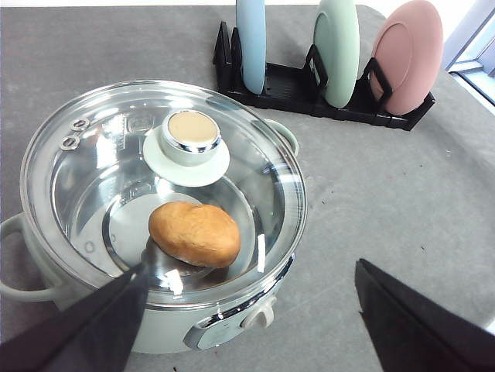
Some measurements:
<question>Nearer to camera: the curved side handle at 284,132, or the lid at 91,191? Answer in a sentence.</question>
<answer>Of the curved side handle at 284,132 and the lid at 91,191, the camera is closer to the lid.</answer>
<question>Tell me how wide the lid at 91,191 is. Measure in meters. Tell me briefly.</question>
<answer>The lid at 91,191 measures 0.238 metres across.</answer>
